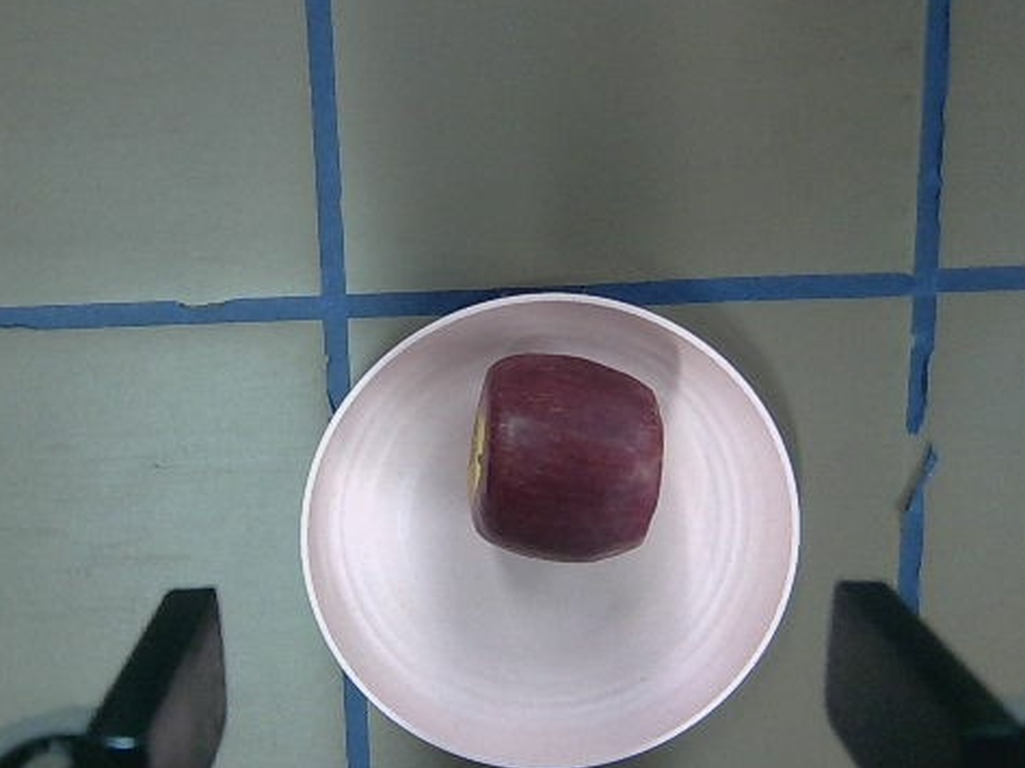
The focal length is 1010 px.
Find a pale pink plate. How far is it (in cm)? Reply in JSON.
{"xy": [515, 663], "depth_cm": 43.2}
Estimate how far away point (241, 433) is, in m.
0.423
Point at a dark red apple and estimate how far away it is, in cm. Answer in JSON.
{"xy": [569, 427], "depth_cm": 34.3}
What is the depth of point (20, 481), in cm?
42.6
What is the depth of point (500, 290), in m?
0.412
